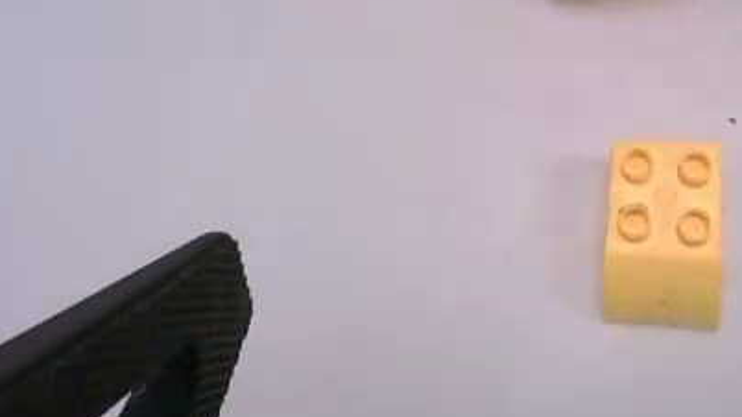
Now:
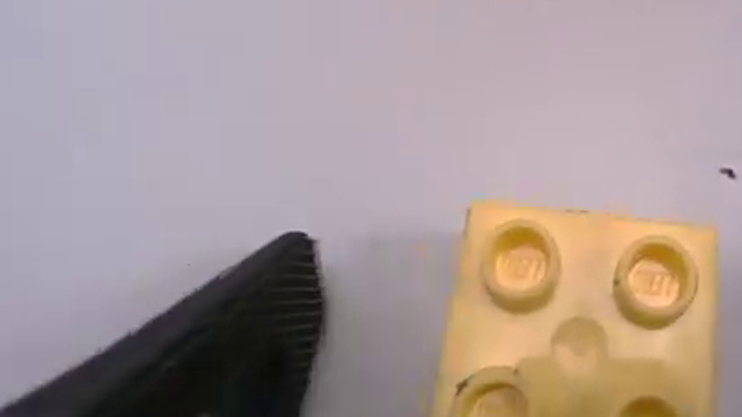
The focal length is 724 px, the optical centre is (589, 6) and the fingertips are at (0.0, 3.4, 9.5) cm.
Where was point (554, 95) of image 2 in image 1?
[641, 86]
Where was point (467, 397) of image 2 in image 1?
[623, 215]
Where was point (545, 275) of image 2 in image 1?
[647, 168]
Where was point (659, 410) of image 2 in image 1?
[700, 217]
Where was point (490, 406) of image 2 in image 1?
[632, 219]
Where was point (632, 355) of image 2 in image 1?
[687, 197]
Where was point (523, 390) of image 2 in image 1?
[645, 212]
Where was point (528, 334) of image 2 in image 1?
[643, 191]
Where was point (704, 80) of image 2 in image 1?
[718, 74]
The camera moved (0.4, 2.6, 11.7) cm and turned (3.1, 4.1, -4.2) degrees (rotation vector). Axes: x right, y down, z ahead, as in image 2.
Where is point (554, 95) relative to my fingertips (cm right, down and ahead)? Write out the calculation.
In image 1: (641, 86)
Lens distortion: small, but the point shifts too little to triangulate reliably
Depth: about 12.2 cm
Right of the camera = (x - centre x) * depth / focal length = (554 - 589) * 12.2 / 724 = -0.6 cm
Down from the camera = (y - centre y) * depth / focal length = (95 - 6) * 12.2 / 724 = 1.5 cm
From the fingertips = (right, down, depth) - fingertips = (-0.6, 1.5, 12.2) - (0.0, 3.4, 9.5) = (-0.6, -1.9, 2.7) cm
Would the fingertips close on that exact spot? no
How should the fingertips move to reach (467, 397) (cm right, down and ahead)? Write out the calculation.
In image 1: (623, 215)
Lens distortion: small
Without the rotation = (623, 215) rotated by (-3.1, -4.1, 4.2) degrees = (554, 258)
Parallax in y = 258 - 397 = -139 px
Pixels from centre = 258 - 6 = 252 px
Depth = (focal length * move down - pixels from centre * move ahead) / parallax = (724 * 2.6 - 252 * 11.7) / (-139) = (1882.4 - 2948.4) / (-139) = -1066 / (-139) = 7.7 cm
Right of the camera = (x - centre x) * depth / focal length = (467 - 589) * 7.7 / 724 = -1.3 cm
Down from the camera = (y - centre y) * depth / focal length = (397 - 6) * 7.7 / 724 = 4.2 cm
From the fingertips = (right, down, depth) - fingertips = (-1.3, 4.2, 7.7) - (0.0, 3.4, 9.5) = (-1.3, 0.8, -1.8) cm
Would the fingertips close on that exact spot? yes
